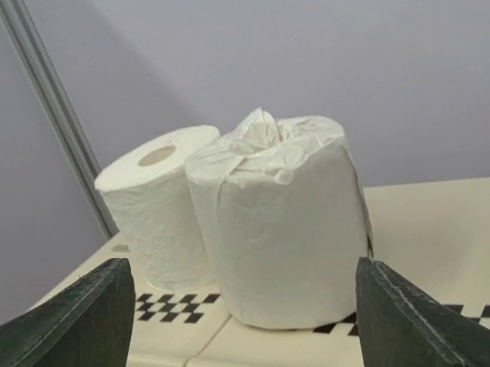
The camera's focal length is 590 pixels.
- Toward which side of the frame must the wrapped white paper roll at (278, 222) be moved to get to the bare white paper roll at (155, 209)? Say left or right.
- left
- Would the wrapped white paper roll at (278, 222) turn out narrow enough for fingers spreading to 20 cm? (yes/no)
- yes
